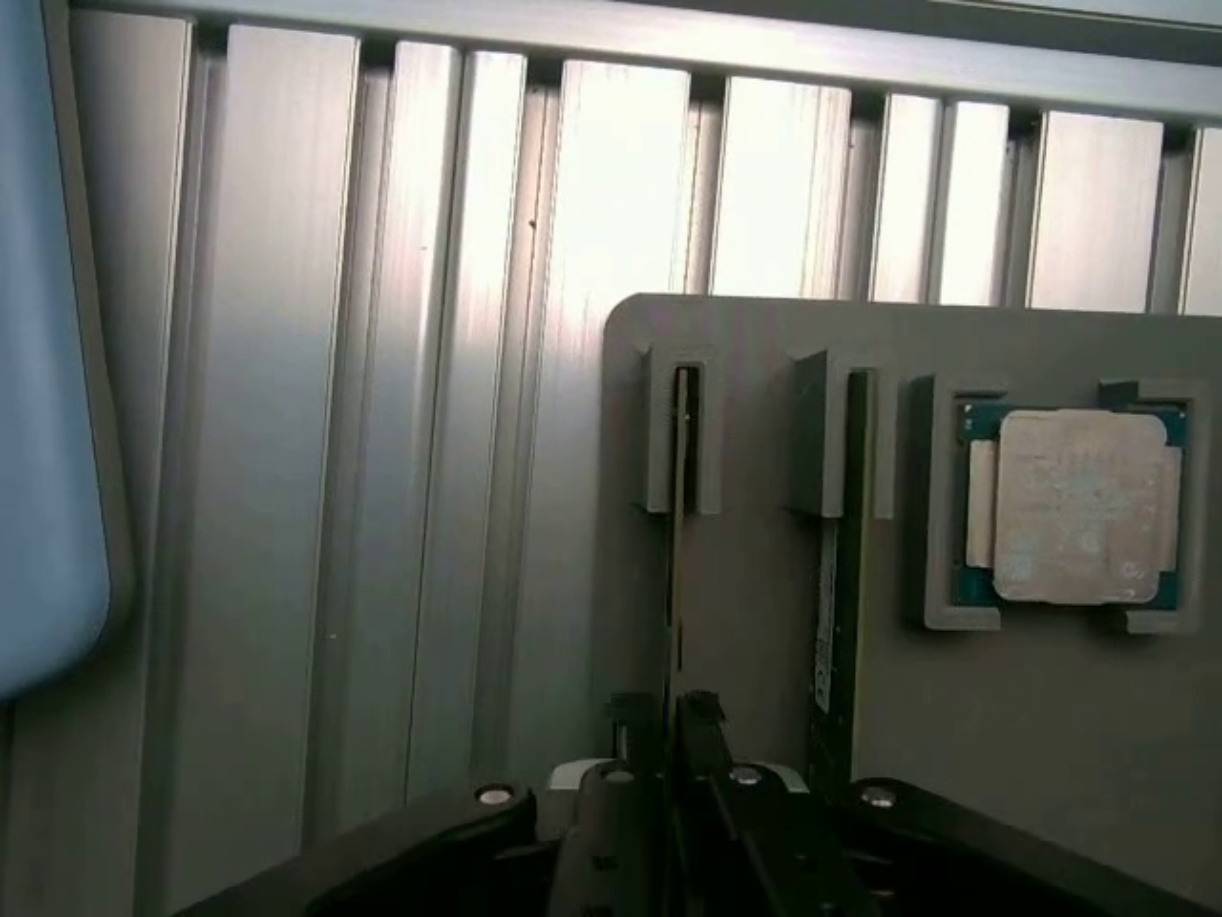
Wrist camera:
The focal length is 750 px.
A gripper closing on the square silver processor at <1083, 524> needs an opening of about 4.8 cm.
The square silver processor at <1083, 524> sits 16.7 cm from the camera.
